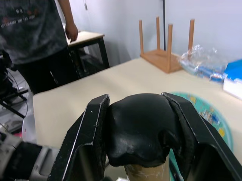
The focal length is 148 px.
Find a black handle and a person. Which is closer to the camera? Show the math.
Black handle: at (138, 130), depth ≈ 6.5 cm
Person: at (38, 42), depth ≈ 82.5 cm
Comparison: 6.5 < 82.5
Closer to the camera: black handle
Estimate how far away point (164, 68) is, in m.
0.69
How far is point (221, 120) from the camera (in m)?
0.23
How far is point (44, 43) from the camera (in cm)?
83.9
